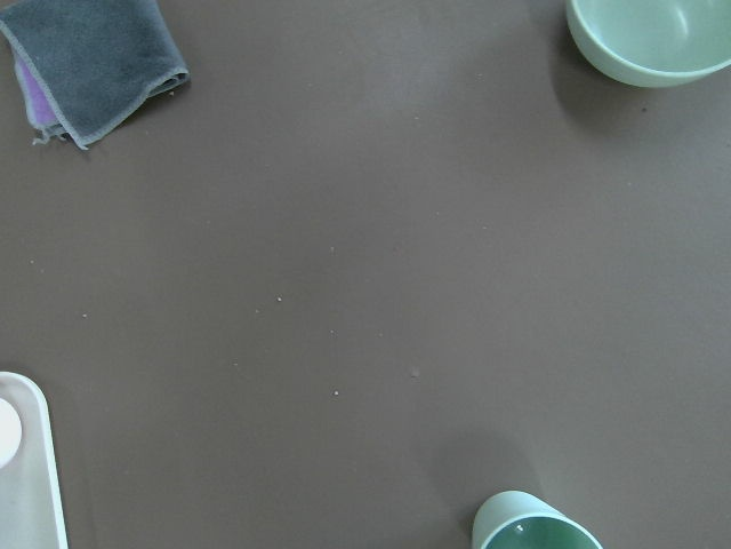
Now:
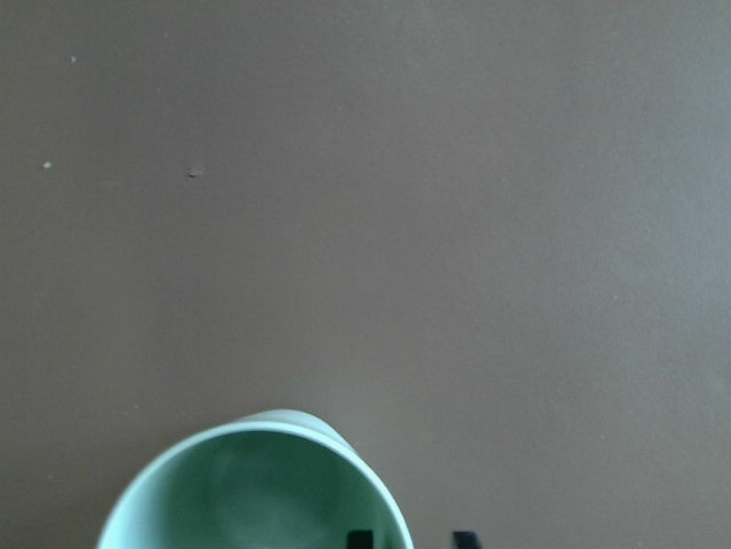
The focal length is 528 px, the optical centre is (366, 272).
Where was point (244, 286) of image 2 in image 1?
[461, 430]
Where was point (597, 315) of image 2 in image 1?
[665, 391]
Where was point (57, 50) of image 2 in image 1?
[321, 329]
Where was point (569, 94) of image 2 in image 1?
[609, 266]
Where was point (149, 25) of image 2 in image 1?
[364, 300]
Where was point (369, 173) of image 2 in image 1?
[509, 347]
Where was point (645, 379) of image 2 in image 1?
[705, 420]
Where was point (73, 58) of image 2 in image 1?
[331, 330]
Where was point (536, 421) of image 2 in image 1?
[648, 462]
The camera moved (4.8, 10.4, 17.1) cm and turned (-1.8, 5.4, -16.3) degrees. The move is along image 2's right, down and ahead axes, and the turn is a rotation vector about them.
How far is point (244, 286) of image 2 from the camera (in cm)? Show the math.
In image 1: (461, 430)
Lens distortion: small
With the camera's turn undone = (461, 430) rotated by (1.8, -5.4, 16.3) degrees = (366, 424)
Parallax in y = 424 - 286 = 138 px
Pixels from centre = 424 - 272 = 152 px
Depth = (focal length * move down - pixels from centre * move ahead) / parallax = (528 * 10.4 - 152 * 17.1) / 138 = (5491.2 - 2599.2) / 138 = 2892 / 138 = 21.0 cm
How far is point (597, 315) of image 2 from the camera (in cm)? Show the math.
In image 1: (665, 391)
Lens distortion: small
With the camera's turn undone = (665, 391) rotated by (1.8, -5.4, 16.3) degrees = (561, 437)
Parallax in y = 437 - 315 = 122 px
Pixels from centre = 437 - 272 = 165 px
Depth = (focal length * move down - pixels from centre * move ahead) / parallax = (528 * 10.4 - 165 * 17.1) / 122 = (5491.2 - 2821.5) / 122 = 2669.7 / 122 = 21.9 cm
